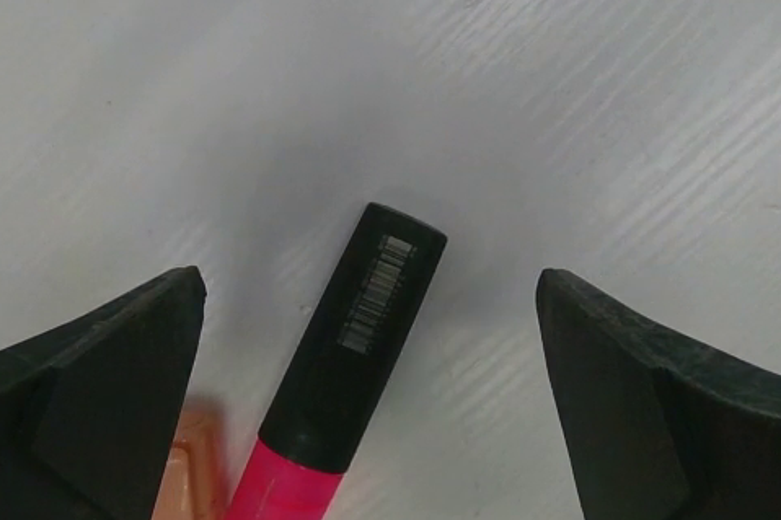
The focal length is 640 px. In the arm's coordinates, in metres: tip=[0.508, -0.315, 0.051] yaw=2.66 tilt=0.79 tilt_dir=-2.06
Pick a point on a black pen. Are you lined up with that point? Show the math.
Black pen: at (366, 312)
Spot straight below the gripper: (371, 264)
Offset right in the picture ~ -0.002 m
Offset up in the picture ~ -0.013 m
Picture right, in the arm's axes = (cos(yaw), sin(yaw)) = (cos(2.66), sin(2.66)) = (-0.886, 0.463)
Picture up, in the arm's axes = (-sin(yaw), cos(yaw)) = (-0.463, -0.886)
Move = offset right * picture right + offset up * picture up = -0.002 * (-0.886, 0.463) + (-0.013) * (-0.463, -0.886) = (0.008, 0.011) m
New position = tip + move = (0.508, -0.315) + (0.008, 0.011) = (0.516, -0.304) m
Length of the move = sqrt(0.008**2 + 0.011**2) = 0.014 m
Lined up (within 0.02 m)? 0.014 < 0.02, so yes
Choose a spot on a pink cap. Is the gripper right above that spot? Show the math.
Pink cap: at (282, 511)
Spot straight below the gripper: (371, 264)
Offset right in the picture ~ -0.025 m
Offset up in the picture ~ -0.068 m
Picture right, in the arm's axes = (cos(yaw), sin(yaw)) = (cos(2.66), sin(2.66)) = (-0.886, 0.463)
Picture up, in the arm's axes = (-sin(yaw), cos(yaw)) = (-0.463, -0.886)
Move = offset right * picture right + offset up * picture up = -0.025 * (-0.886, 0.463) + (-0.068) * (-0.463, -0.886) = (0.054, 0.049) m
New position = tip + move = (0.508, -0.315) + (0.054, 0.049) = (0.562, -0.266) m
Length of the move = sqrt(0.054**2 + 0.049**2) = 0.073 m
Lined up (within 0.02 m)? 0.073 >= 0.02, so no
